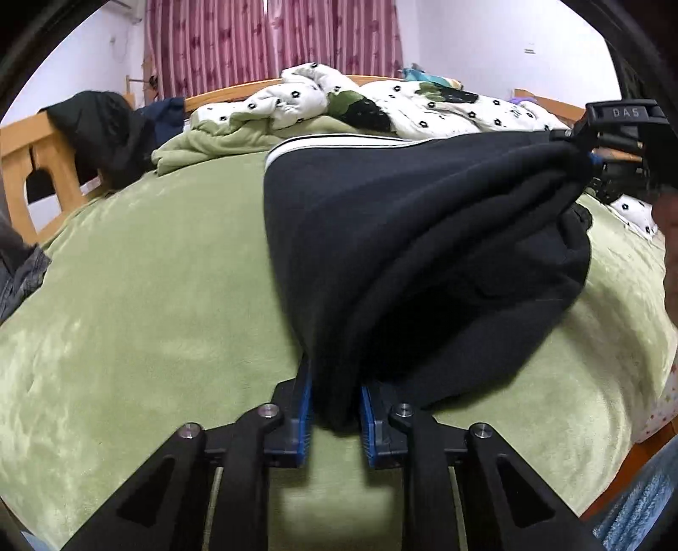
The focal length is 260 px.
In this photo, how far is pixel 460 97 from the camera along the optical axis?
1.881ft

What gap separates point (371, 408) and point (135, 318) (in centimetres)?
18.4

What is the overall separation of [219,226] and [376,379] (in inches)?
9.91

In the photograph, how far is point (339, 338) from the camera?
8.5 centimetres

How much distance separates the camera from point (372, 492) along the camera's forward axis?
0.268 ft

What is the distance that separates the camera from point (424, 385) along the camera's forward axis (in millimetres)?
111

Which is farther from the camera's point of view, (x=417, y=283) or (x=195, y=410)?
(x=195, y=410)

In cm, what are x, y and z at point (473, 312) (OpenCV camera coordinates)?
(7.7, 1.0, 13.1)

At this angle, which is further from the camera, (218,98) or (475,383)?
(218,98)

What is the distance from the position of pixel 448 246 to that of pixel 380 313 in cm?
2.8

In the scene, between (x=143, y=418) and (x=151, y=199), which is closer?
(x=143, y=418)

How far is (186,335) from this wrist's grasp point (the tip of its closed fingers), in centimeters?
9.7

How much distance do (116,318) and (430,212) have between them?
0.750 feet

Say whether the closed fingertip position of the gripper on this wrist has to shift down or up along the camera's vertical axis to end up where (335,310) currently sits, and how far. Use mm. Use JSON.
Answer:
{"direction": "up", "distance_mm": 30}

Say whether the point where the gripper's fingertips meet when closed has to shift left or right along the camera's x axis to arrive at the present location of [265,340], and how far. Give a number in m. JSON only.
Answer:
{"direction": "left", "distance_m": 0.040}

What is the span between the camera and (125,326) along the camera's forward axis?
152mm

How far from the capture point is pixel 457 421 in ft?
0.34

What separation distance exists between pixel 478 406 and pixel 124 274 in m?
0.32

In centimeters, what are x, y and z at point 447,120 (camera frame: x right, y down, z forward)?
(32.6, -50.6, 58.1)

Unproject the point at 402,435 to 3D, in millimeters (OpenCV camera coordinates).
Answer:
(21, 43, 70)

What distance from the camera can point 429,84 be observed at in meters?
0.61

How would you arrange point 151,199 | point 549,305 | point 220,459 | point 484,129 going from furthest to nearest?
1. point 484,129
2. point 151,199
3. point 549,305
4. point 220,459

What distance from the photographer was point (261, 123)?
24.33 inches

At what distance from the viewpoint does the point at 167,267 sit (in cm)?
21.0

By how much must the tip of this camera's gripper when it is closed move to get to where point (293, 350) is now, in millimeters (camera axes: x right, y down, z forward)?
(-22, -5, 9)

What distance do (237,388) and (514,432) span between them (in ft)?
0.47

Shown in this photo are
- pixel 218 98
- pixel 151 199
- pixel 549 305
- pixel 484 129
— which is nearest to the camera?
pixel 549 305
